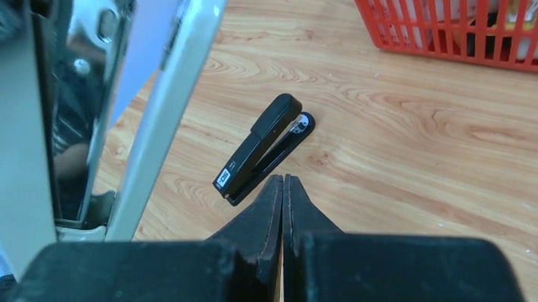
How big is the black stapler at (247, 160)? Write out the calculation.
Physical size: about 14.0 cm
Edge pixels: (218, 190), (301, 107)
Apparent size = sqrt((301 - 218)^2 + (190 - 107)^2) = 117 px
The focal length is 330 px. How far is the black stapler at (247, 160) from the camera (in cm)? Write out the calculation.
Distance = focal length * physical size / apparent size = 330 * 14.0 / 117 = 39.5 cm
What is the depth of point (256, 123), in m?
0.393
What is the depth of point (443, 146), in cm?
34.9
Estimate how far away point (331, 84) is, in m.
0.450
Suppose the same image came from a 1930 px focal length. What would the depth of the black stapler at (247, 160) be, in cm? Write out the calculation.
Distance = focal length * physical size / apparent size = 1930 * 14.0 / 117 = 230.9 cm
